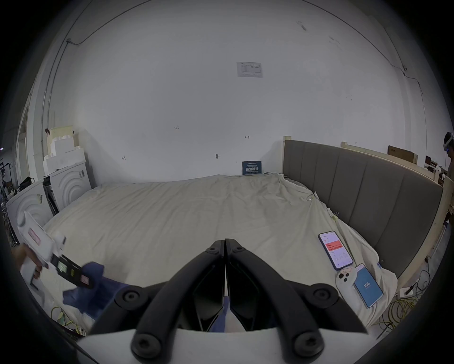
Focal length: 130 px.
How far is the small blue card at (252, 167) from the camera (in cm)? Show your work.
True size ≈ 17.7 cm
Edges: (242, 168), (261, 167)
Size in pixels = √((261 - 242)² + (168 - 167)²) = 19 px
Depth = focal length × true size / size in pixels = 130 × 17.7 / 19 = 121.1 cm
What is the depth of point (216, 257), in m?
0.077
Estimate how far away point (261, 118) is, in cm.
106.4
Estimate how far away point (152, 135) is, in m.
1.069
